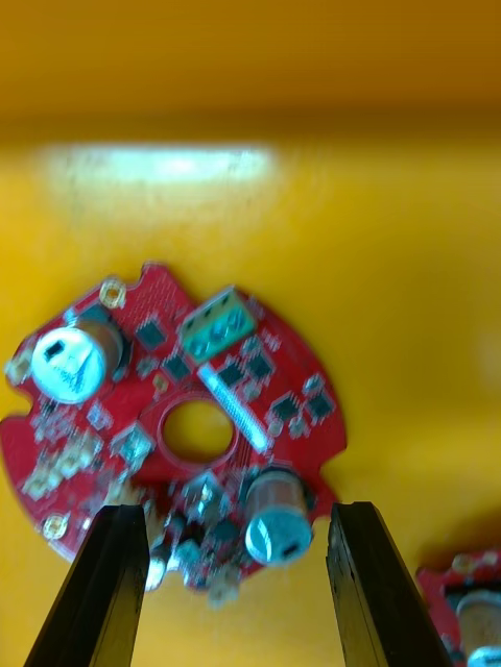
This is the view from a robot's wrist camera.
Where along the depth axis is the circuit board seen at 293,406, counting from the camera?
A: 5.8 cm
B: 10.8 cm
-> B
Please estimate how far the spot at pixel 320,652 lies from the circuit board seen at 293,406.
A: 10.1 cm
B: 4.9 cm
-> A
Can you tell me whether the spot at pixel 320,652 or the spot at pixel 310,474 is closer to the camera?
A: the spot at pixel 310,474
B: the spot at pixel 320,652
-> A
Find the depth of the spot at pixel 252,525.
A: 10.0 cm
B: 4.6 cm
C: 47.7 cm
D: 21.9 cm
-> A
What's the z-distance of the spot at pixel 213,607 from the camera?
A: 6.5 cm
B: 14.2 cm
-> B
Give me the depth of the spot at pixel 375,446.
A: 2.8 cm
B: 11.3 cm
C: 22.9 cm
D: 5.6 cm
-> B
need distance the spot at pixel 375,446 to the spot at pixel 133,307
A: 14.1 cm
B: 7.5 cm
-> B
